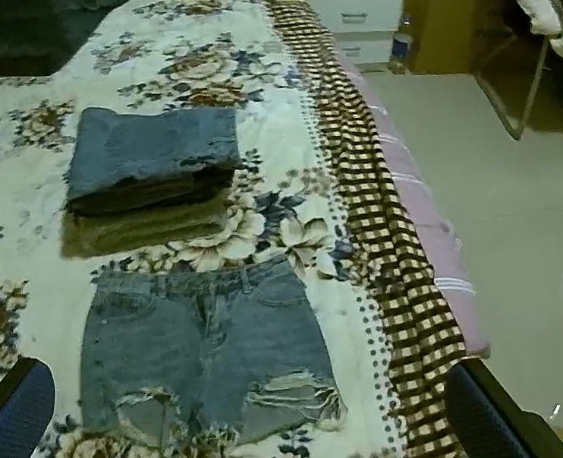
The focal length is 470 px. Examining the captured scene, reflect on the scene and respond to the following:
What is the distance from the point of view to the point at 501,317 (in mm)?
1386

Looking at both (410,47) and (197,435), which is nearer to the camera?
(197,435)

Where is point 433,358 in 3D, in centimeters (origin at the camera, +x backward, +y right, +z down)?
(-77.4, 27.1, 22.8)

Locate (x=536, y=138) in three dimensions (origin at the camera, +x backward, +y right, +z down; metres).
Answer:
(-1.993, 1.245, -0.431)

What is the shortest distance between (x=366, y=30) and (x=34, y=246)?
170.0 centimetres

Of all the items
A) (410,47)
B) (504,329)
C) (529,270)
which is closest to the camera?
(504,329)

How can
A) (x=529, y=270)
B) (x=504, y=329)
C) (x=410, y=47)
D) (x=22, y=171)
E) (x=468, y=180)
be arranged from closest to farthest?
(x=22, y=171), (x=504, y=329), (x=529, y=270), (x=468, y=180), (x=410, y=47)

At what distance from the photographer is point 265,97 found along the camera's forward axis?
1197mm

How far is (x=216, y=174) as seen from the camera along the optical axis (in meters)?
0.824

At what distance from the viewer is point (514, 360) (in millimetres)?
1282

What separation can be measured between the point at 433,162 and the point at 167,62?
1.122 metres

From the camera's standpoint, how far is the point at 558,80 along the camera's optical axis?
2.257 metres

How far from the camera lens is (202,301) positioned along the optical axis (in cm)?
81.1

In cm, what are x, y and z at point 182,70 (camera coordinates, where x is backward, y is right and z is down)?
(-128.3, -28.4, -46.3)

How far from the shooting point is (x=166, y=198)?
82.8 cm

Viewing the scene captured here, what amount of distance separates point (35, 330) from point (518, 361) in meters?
1.321

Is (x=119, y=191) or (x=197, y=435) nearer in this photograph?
(x=197, y=435)

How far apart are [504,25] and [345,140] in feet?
5.233

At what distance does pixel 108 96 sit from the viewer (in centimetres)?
119.7

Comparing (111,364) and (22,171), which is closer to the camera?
(111,364)

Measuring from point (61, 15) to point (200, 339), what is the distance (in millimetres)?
1230

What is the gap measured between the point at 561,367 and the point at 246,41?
145.1 cm

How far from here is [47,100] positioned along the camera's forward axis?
3.858 feet
